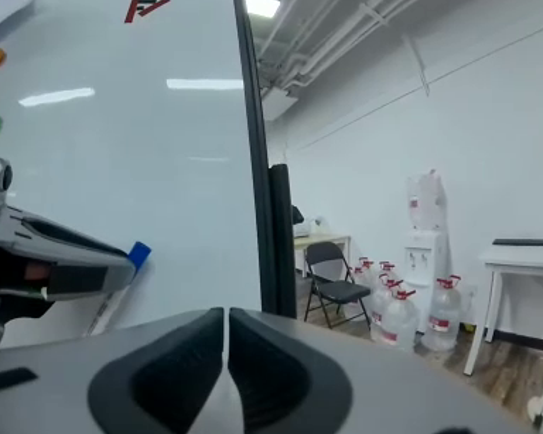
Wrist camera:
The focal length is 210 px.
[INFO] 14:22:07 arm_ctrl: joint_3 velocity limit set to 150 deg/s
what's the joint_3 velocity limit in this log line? The joint_3 velocity limit is 150 deg/s.
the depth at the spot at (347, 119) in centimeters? 266.0 cm.
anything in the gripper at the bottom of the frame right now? No, nothing visible between the fingers.
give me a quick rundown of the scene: It's an indoor room with white walls, a wood-look floor and exposed pipes near the ceiling. A big glossy whiteboard-like panel fills the left side, with part of a robot arm in front of it. On the right there's a folding chair, a water dispenser with large water jugs around it, and a white table.
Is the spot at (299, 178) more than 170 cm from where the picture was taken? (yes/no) Yes.
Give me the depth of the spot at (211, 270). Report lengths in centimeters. 22.4 cm.
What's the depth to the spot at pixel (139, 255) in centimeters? 16.6 cm.
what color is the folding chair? The folding chair is black.
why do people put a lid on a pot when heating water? The lid traps heat and steam, so the water boils faster and uses less energy.
